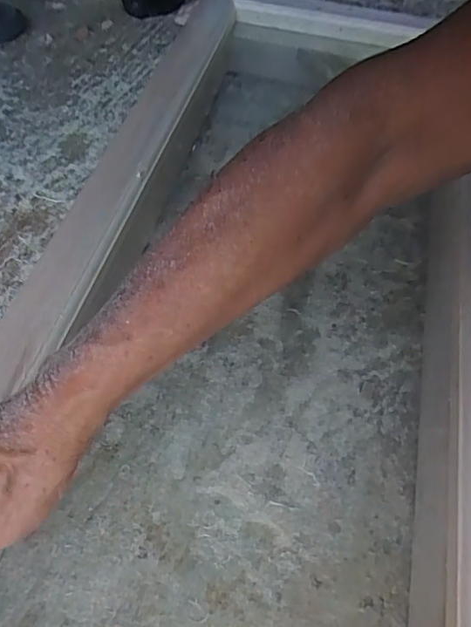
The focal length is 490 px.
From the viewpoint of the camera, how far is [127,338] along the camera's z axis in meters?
0.249

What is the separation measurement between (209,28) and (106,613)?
76.3 cm

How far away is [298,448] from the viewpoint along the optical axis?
1.563 feet

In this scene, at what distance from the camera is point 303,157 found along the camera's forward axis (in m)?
0.251

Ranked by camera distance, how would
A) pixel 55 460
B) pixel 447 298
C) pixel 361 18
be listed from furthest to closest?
1. pixel 361 18
2. pixel 447 298
3. pixel 55 460

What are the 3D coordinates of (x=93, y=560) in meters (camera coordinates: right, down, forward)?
(-0.122, 0.213, 0.394)

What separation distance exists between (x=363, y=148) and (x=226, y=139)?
0.528 meters

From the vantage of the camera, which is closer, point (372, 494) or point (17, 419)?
point (17, 419)

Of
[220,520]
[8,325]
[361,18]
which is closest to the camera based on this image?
[8,325]

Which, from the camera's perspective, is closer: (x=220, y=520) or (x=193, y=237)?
(x=193, y=237)

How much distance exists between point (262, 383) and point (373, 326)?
0.507 feet

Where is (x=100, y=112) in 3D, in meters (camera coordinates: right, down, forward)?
(-0.208, -0.301, 0.770)

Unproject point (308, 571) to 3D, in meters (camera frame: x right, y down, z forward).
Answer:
(0.063, 0.223, 0.408)

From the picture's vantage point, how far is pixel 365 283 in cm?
61.3

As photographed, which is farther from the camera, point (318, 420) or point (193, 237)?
point (318, 420)

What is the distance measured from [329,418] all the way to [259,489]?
0.106 metres

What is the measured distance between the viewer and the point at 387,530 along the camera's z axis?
436mm

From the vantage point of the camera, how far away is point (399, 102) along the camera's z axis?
0.248 metres

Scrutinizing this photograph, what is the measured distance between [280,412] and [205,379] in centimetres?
8.4

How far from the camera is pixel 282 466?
46.4 centimetres

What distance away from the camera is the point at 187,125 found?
0.618 metres

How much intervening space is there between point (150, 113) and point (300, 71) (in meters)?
0.291

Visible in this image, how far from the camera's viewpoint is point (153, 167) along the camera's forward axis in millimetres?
538
